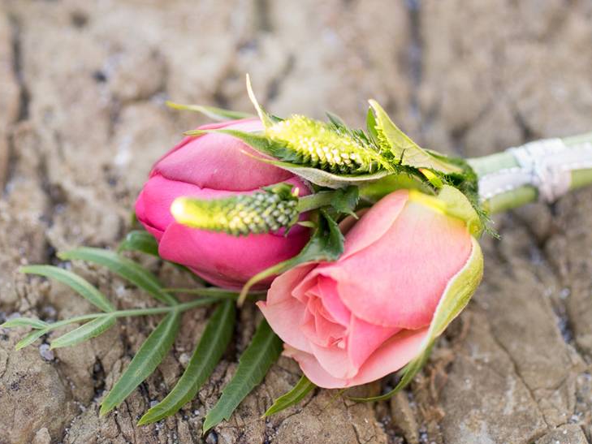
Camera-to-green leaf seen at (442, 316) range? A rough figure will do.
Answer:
Roughly 21cm.
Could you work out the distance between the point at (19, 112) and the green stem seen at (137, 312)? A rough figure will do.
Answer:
Roughly 9cm.
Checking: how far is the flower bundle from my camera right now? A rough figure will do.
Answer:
Roughly 21cm.
